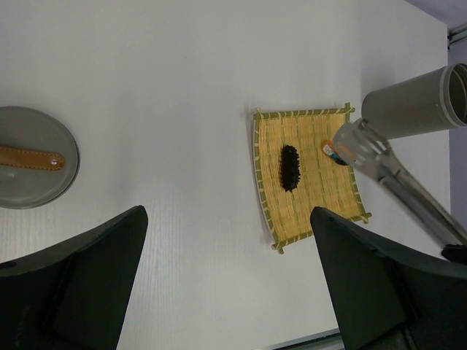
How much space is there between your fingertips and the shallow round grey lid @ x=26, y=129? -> 27 centimetres
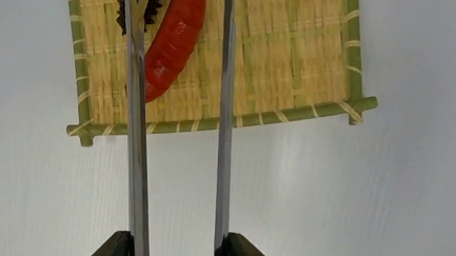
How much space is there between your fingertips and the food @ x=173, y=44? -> 19 centimetres
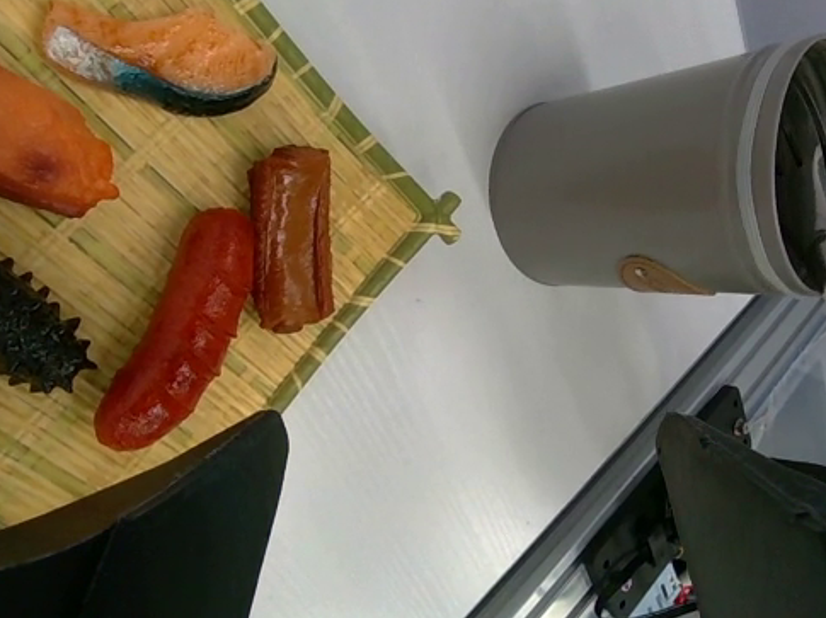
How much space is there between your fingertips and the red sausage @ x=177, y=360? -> 13 centimetres
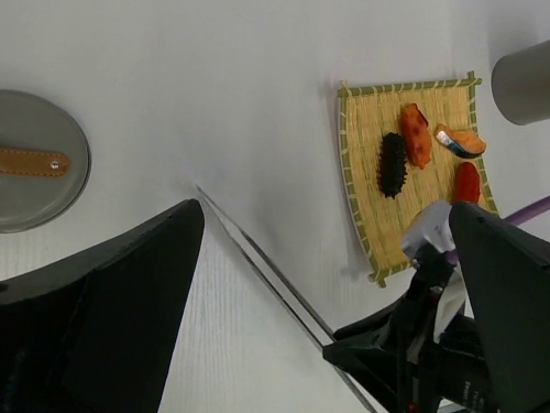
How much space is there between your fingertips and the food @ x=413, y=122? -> 37 centimetres
